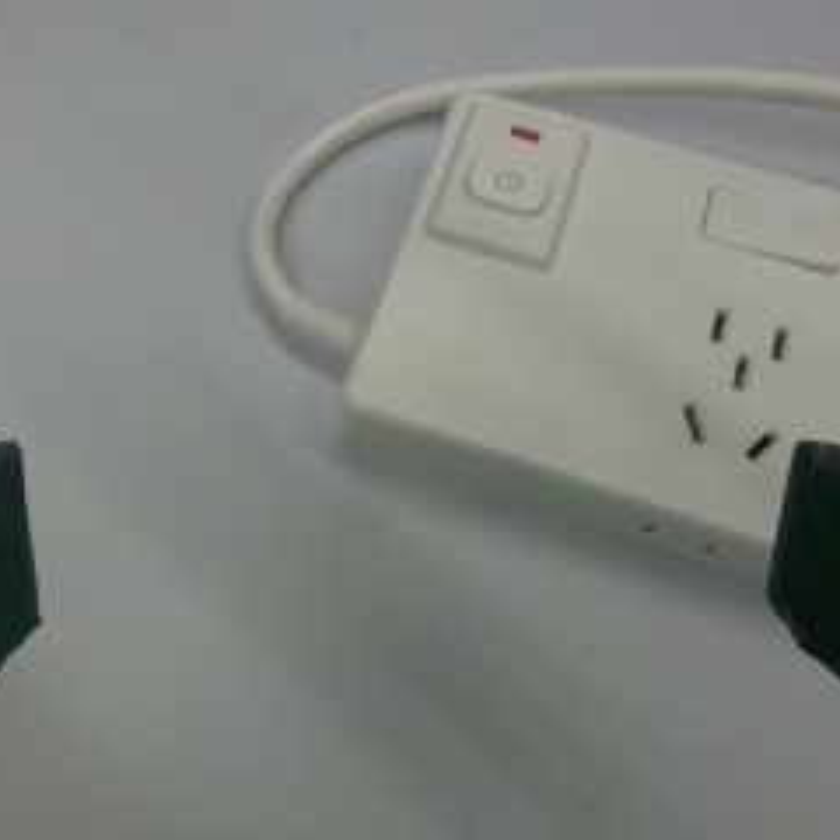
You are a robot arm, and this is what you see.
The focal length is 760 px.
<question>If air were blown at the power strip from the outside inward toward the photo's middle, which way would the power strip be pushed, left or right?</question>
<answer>left</answer>
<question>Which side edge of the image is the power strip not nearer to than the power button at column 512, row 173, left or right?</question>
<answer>left</answer>
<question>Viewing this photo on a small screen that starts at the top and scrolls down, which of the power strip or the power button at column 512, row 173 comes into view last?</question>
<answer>the power strip</answer>
